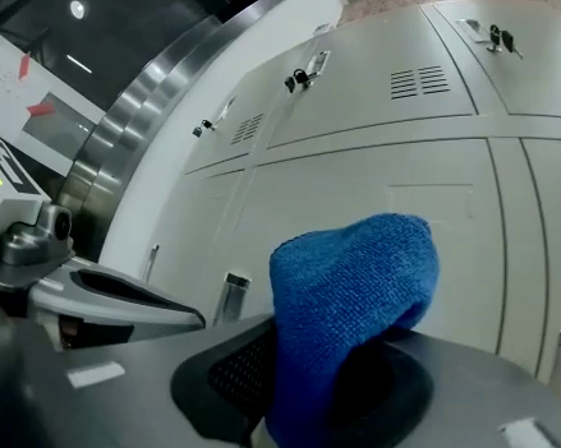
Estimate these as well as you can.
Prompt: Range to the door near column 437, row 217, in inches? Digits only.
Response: 4.2

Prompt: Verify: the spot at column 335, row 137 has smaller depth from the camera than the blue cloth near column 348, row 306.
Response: no

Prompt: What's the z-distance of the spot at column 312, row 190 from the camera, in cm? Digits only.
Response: 18.9

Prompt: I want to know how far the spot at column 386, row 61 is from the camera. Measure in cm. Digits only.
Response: 20.0

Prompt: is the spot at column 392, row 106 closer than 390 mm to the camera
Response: yes

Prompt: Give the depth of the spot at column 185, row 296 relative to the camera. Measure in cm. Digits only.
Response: 25.8

